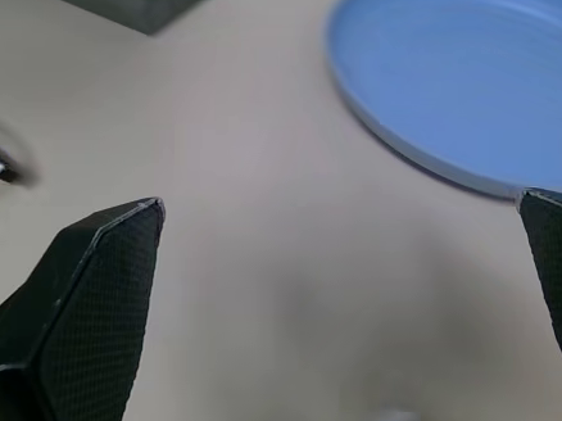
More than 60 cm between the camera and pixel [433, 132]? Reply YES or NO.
NO

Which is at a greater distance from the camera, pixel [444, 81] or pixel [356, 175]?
pixel [444, 81]

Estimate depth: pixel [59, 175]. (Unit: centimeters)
22.0 cm

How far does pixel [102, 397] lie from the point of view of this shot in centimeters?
7.3 cm

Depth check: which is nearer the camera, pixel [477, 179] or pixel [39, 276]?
pixel [39, 276]

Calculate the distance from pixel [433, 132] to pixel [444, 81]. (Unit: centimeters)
4.6 cm

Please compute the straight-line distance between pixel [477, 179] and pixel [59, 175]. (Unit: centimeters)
18.1 cm

